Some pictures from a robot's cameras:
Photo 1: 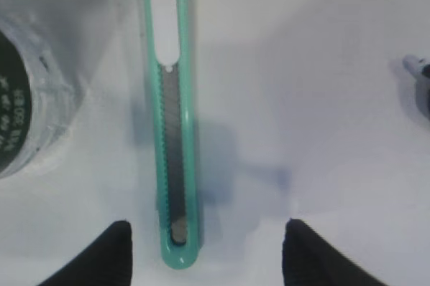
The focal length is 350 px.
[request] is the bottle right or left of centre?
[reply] Left.
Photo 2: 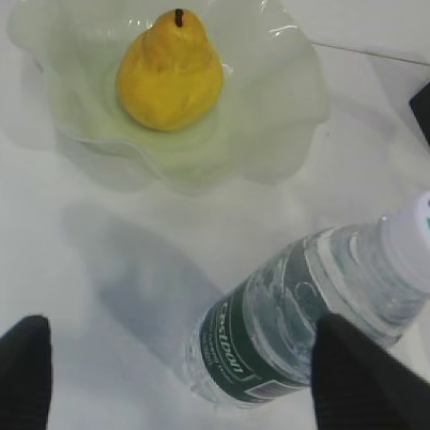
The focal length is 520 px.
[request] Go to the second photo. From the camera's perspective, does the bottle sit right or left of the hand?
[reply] Right.
